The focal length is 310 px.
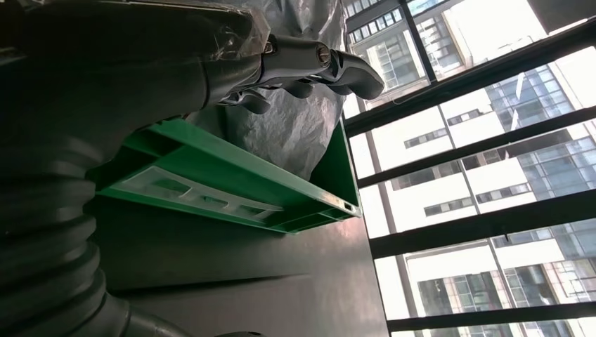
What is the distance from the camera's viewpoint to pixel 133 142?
0.165 m
